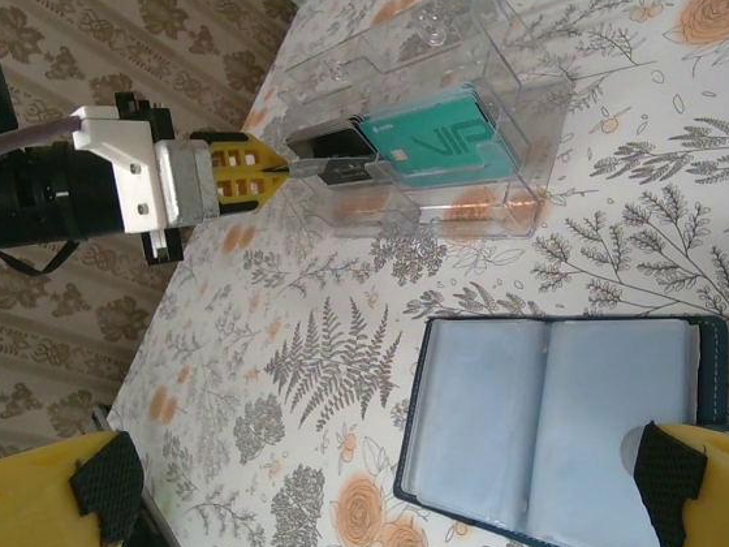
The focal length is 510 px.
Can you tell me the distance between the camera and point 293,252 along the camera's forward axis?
1.587 feet

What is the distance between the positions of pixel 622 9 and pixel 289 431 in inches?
14.15

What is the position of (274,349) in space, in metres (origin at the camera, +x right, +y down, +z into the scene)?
(-0.077, 0.065, 0.442)

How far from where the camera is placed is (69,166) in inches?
11.22

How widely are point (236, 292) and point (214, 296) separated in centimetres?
5.1

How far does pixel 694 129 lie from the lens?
0.24 m

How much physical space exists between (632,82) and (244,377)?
376 mm

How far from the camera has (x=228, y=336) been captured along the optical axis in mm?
515

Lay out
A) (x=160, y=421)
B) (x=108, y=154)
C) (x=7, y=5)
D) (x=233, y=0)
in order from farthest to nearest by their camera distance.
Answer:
(x=233, y=0) → (x=7, y=5) → (x=160, y=421) → (x=108, y=154)

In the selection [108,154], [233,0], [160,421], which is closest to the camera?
[108,154]

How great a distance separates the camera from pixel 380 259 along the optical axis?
0.38m

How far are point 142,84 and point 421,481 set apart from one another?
0.69m

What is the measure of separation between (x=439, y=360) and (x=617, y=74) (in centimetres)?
19.3

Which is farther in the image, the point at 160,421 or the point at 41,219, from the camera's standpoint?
the point at 160,421

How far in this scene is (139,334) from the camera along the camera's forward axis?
759mm

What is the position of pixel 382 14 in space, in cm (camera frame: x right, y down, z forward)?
(1.9, -28.4, 54.8)

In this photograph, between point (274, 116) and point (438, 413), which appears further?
point (274, 116)

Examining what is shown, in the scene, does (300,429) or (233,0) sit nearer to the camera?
(300,429)

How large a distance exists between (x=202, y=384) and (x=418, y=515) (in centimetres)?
31.2

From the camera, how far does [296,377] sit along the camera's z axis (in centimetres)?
40.1

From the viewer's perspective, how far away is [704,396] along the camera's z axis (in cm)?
18.6

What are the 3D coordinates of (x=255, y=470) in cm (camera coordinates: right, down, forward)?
(-8.2, 15.0, 39.3)

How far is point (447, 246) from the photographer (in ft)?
1.09
